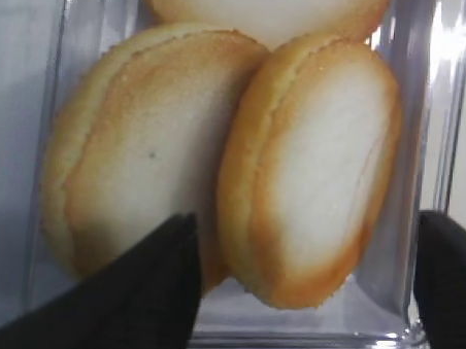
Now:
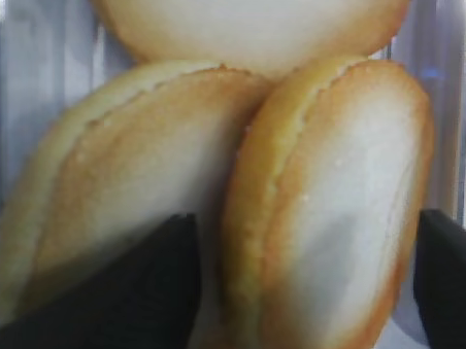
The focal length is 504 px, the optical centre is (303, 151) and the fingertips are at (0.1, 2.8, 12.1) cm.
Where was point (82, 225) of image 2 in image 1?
[120, 132]
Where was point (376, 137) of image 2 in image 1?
[353, 104]
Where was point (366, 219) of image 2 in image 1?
[339, 173]
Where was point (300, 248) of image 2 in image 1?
[285, 174]
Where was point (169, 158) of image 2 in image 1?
[188, 95]
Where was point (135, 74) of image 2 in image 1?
[169, 26]
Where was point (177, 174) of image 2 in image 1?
[193, 109]
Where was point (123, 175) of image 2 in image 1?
[153, 100]
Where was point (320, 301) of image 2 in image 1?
[297, 225]
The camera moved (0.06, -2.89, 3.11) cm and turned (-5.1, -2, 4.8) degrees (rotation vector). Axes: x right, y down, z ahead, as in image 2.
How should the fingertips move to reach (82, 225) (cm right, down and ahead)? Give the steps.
Match in image 1: (120, 132)
Lens distortion: small
With the camera's turn undone = (120, 132) rotated by (5.1, 2, -4.8) degrees = (136, 102)
Shift in y = 102 - 225 = -123 px
Pixels from centre = 102 - 151 = -49 px
Depth = (focal length * move down - pixels from centre * move ahead) / shift = (504 * (-2.89) - (-49) * 3.11) / (-123) = (-1456.56 - (-152.39)) / (-123) = -1304.17 / (-123) = 10.6 cm
Right of the camera = (x - centre x) * depth / focal length = (82 - 303) * 10.6 / 504 = -4.6 cm
Down from the camera = (y - centre y) * depth / focal length = (225 - 151) * 10.6 / 504 = 1.6 cm
Offset = (right, down, depth) - fingertips = (-4.6, 1.6, 10.6) - (0.1, 2.8, 12.1) = (-4.7, -1.2, -1.5) cm
Between the fingers? maybe
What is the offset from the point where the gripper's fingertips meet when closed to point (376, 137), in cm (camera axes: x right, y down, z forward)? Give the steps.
Match in image 1: (353, 104)
Lens distortion: small
With the camera's turn undone = (353, 104) rotated by (5.1, 2, -4.8) degrees = (365, 53)
Shift in y = 53 - 137 = -84 px
Pixels from centre = 53 - 151 = -98 px
Depth = (focal length * move down - pixels from centre * move ahead) / shift = (504 * (-2.89) - (-98) * 3.11) / (-84) = (-1456.56 - (-304.78)) / (-84) = -1151.78 / (-84) = 13.7 cm
Right of the camera = (x - centre x) * depth / focal length = (376 - 303) * 13.7 / 504 = 2.0 cm
Down from the camera = (y - centre y) * depth / focal length = (137 - 151) * 13.7 / 504 = -0.4 cm
Offset = (right, down, depth) - fingertips = (2.0, -0.4, 13.7) - (0.1, 2.8, 12.1) = (1.9, -3.2, 1.6) cm
Between the fingers? no
